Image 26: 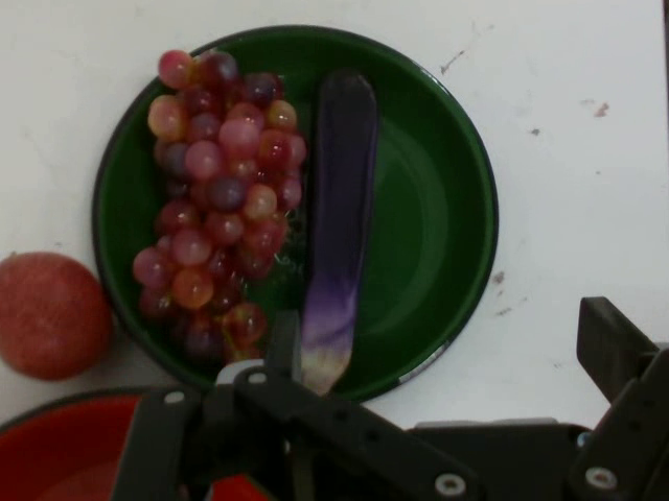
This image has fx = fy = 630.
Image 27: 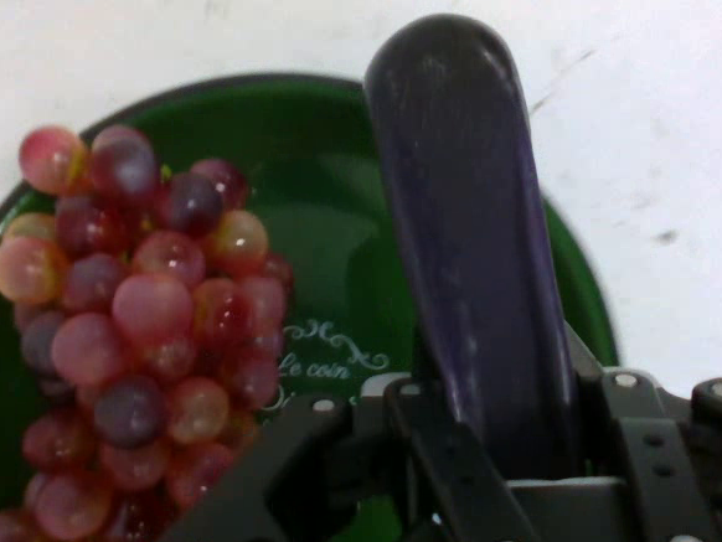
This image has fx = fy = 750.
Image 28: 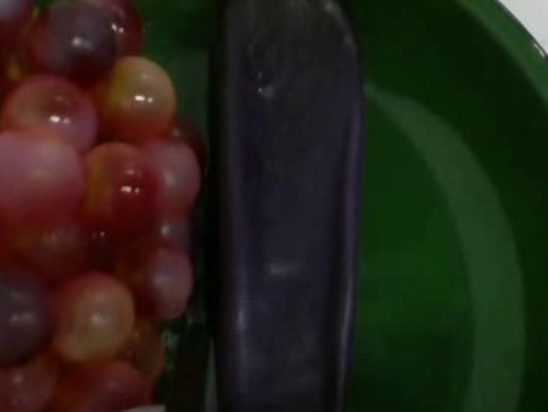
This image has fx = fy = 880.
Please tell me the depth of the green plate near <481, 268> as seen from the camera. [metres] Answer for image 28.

Relative to the camera, the green plate near <481, 268> sits at a depth of 0.241 m.

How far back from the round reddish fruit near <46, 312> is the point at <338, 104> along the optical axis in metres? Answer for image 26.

The range offset of the point at <338, 104> beyond the round reddish fruit near <46, 312> is 0.049 m.

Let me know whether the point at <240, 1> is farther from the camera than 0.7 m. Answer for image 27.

Nope.

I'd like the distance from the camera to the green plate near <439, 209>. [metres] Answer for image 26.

From where the picture was taken, the green plate near <439, 209> is about 0.374 m away.

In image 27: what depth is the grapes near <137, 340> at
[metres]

The range from the camera to the grapes near <137, 340> is 0.210 m.

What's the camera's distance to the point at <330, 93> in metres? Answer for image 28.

The point at <330, 93> lies at roughly 0.215 m from the camera.

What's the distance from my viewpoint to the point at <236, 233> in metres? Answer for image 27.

The distance between the lens and the point at <236, 233> is 0.238 m.

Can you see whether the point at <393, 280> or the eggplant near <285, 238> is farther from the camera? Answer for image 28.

In terms of distance to the camera, between the point at <393, 280> and the eggplant near <285, 238> the larger belongs to the point at <393, 280>.

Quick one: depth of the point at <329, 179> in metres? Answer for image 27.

From the lens, the point at <329, 179> is about 0.267 m away.

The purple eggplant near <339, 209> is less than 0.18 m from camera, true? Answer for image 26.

Nope.

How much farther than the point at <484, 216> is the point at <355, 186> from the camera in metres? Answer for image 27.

The depth of the point at <355, 186> minus the depth of the point at <484, 216> comes out to 0.107 m.

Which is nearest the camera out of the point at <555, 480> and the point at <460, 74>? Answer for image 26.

In the comparison between the point at <555, 480> and the point at <460, 74>, the closer to the camera is the point at <555, 480>.

